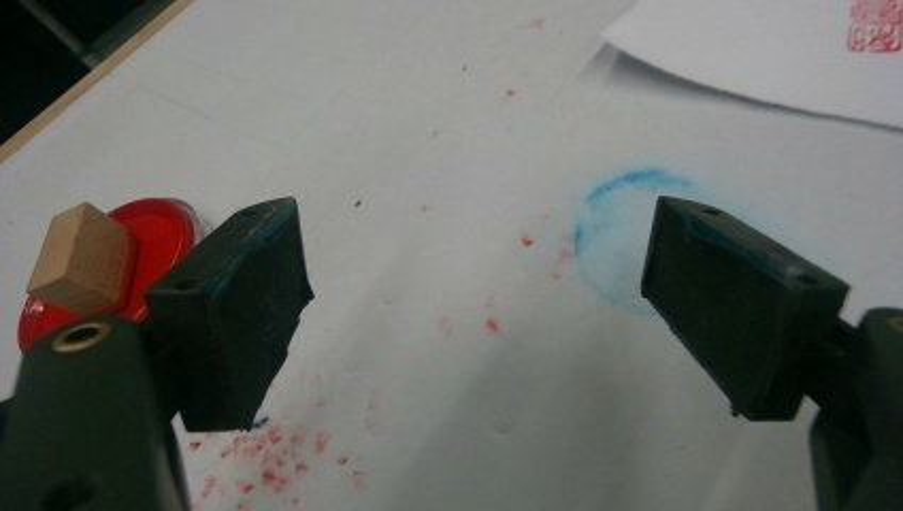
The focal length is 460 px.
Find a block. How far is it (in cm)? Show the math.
Pixel: (84, 260)
Opposite edges: (67, 309), (103, 213)
Span in the image = sqrt((103 - 67)^2 + (309 - 213)^2) = 103 px
Physical span ≈ 3.8 cm
Depth = focal length * physical span / span in the image = 460 * 3.8 / 103 = 17.0 cm
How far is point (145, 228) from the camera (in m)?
0.191
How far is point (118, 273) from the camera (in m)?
0.172
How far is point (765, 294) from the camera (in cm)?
7.2
